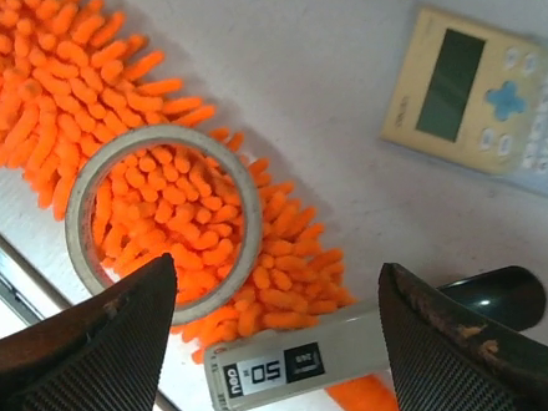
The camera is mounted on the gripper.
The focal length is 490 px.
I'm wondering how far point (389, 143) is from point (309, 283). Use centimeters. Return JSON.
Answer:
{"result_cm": 9.4}
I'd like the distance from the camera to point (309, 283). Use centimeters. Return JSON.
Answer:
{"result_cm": 23.5}
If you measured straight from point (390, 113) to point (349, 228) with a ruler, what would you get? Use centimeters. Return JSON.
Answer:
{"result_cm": 6.5}
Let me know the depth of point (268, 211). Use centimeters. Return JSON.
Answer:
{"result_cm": 24.0}
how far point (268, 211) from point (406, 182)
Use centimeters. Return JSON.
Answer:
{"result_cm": 8.4}
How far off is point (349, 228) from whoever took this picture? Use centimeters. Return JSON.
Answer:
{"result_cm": 27.0}
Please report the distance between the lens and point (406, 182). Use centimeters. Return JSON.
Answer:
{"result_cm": 27.2}
